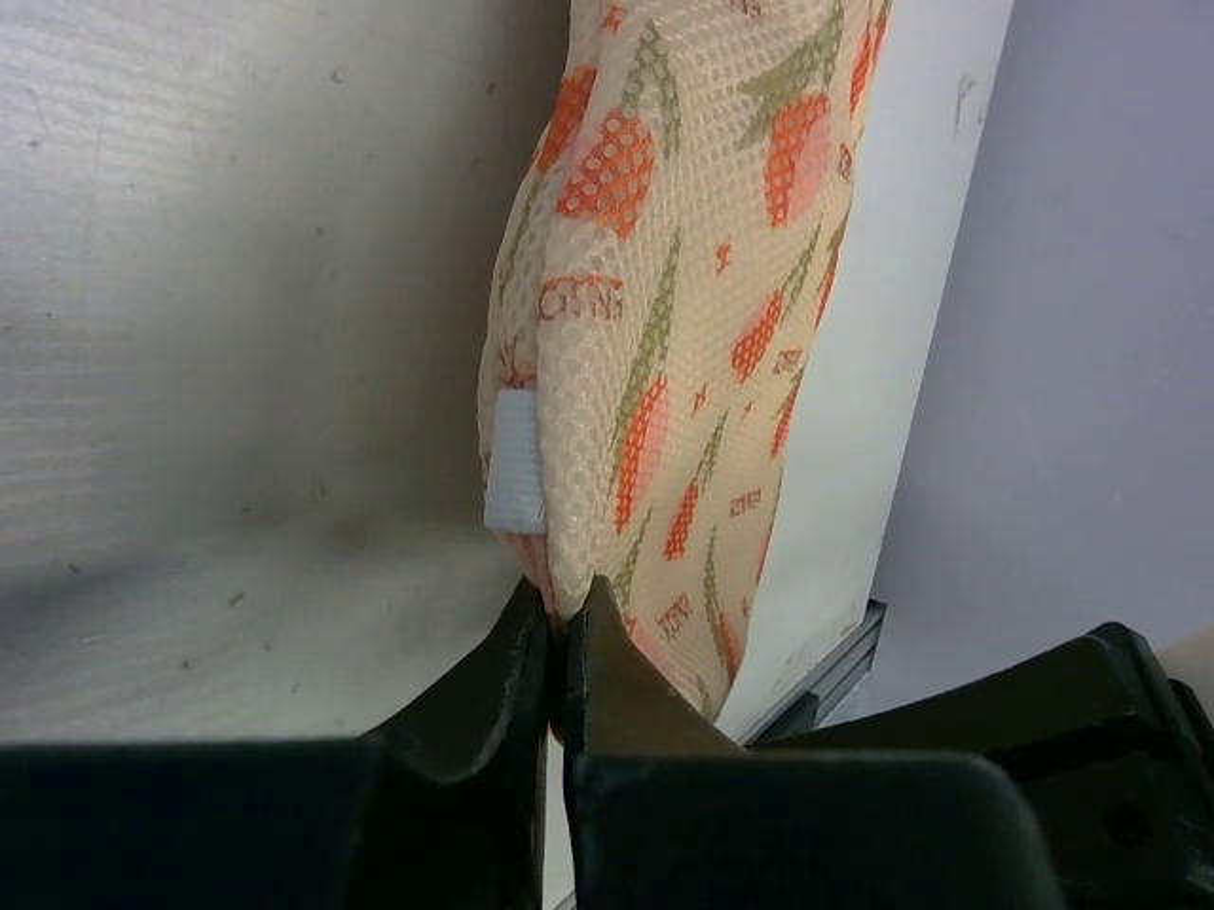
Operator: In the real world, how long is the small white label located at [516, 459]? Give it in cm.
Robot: 2.5 centimetres.
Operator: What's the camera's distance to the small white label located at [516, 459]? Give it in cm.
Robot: 12.9 centimetres.
